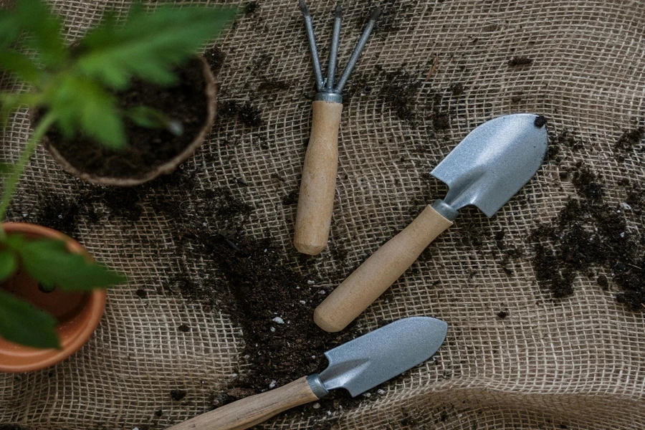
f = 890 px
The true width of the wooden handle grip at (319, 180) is two centimetres.
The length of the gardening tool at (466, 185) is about twenty-one centimetres.
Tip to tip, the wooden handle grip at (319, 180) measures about ten centimetres.
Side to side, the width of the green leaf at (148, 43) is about four centimetres.
